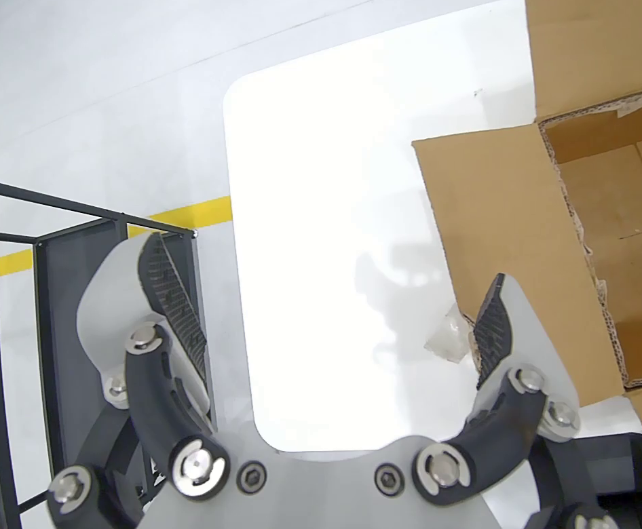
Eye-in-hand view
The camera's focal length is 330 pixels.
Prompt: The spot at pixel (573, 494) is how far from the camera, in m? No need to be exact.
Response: 0.07 metres

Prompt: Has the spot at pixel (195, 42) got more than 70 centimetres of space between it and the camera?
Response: Yes

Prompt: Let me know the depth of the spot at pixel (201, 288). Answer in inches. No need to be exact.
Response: 48 inches

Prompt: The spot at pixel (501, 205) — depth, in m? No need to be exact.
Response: 0.24 metres

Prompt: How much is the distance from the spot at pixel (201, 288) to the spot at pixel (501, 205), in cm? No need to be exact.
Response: 115 centimetres

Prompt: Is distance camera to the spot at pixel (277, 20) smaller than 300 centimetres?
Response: Yes

